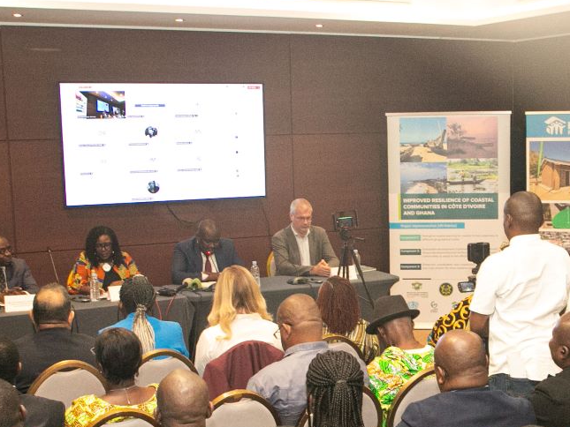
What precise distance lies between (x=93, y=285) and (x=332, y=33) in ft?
13.7

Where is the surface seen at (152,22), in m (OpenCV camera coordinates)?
(-1.19, -1.76, 9.42)

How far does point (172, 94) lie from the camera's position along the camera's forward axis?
32.5 feet

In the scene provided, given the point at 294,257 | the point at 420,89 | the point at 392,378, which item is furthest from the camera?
the point at 420,89

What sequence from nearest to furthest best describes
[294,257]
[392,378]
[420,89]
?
[392,378]
[294,257]
[420,89]

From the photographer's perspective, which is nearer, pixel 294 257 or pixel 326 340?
pixel 326 340

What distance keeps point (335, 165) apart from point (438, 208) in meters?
1.25

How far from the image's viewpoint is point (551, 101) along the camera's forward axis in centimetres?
1108

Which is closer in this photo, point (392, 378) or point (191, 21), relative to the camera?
point (392, 378)

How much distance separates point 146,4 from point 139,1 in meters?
0.12

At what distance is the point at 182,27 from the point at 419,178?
290cm

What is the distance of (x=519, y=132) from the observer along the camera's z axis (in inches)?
446

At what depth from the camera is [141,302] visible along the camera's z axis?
19.1ft

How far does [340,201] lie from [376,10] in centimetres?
218

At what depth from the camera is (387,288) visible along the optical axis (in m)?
8.69

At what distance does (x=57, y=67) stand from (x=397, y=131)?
347 cm

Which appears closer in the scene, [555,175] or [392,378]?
[392,378]

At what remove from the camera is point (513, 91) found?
37.8 ft

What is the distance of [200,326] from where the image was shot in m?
7.86

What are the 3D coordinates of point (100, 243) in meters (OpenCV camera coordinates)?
(-1.59, 0.28, 8.74)

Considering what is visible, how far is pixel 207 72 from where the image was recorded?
10.1 metres

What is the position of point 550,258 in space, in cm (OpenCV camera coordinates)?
(139, 23, 488)

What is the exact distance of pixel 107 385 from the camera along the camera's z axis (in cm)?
441
